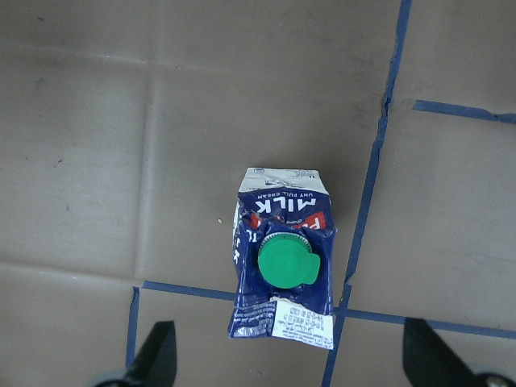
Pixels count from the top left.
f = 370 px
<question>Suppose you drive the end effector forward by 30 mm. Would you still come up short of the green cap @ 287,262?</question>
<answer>Yes.</answer>
